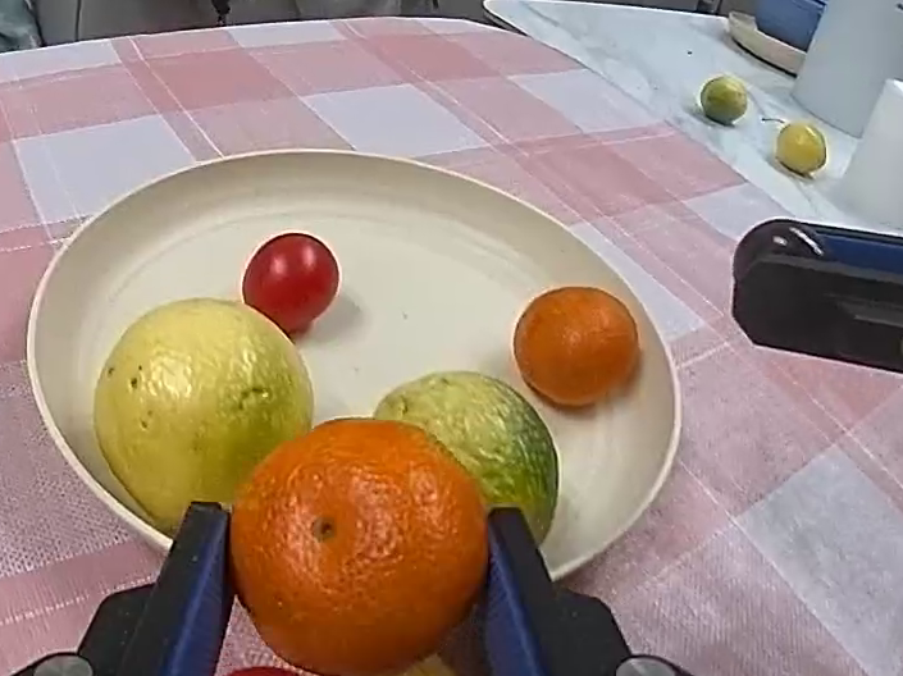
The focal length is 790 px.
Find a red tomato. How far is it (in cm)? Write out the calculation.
Position in the image: (293, 278)
Edges: (257, 253), (328, 305)
Size in the image = sqrt((328 - 257)^2 + (305 - 253)^2) = 88 px
True size: about 3.2 cm
Depth = focal length * true size / size in the image = 790 * 3.2 / 88 = 28.7 cm
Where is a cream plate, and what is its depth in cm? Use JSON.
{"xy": [442, 261], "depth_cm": 34.8}
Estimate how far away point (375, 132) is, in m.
0.453
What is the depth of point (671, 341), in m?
0.342
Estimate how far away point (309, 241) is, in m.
0.291
